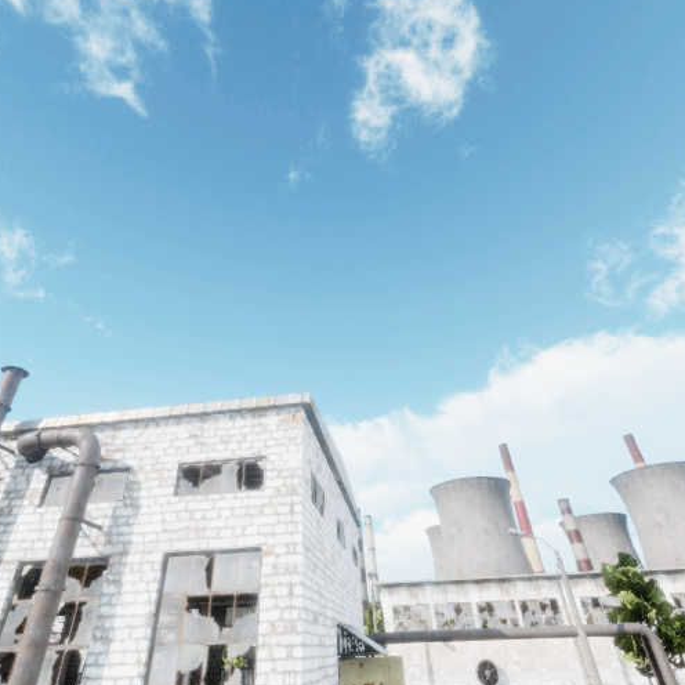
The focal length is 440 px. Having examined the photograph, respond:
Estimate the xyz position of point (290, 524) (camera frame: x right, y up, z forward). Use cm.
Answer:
(-151, -513, 1270)

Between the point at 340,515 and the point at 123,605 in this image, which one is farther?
the point at 340,515

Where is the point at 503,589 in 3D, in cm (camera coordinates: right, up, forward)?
(1586, -2471, 4665)

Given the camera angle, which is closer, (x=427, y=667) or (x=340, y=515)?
(x=340, y=515)

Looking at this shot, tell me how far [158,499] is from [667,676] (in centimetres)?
3061

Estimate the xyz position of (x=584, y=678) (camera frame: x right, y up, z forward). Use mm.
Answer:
(19597, -27499, 38887)

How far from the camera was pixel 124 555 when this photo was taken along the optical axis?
501 inches

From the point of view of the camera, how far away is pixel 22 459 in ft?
48.5

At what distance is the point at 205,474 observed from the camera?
18437 mm

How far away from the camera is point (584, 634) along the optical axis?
25.7 meters

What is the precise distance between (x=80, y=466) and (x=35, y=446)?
2107 mm

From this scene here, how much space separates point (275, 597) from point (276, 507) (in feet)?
7.20

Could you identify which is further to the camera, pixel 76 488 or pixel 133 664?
pixel 76 488

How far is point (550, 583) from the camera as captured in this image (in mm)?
46489

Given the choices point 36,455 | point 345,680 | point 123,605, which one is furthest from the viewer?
point 345,680

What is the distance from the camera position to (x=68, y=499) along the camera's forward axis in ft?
41.0

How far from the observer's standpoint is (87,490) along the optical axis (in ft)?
42.1

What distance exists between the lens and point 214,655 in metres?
26.9

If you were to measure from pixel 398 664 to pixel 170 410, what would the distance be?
1694cm

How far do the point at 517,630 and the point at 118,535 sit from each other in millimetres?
26096

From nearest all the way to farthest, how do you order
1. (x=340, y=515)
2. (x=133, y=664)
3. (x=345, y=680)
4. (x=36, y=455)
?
(x=133, y=664)
(x=36, y=455)
(x=345, y=680)
(x=340, y=515)

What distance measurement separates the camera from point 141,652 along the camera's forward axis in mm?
11433

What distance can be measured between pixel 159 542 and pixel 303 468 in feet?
15.0
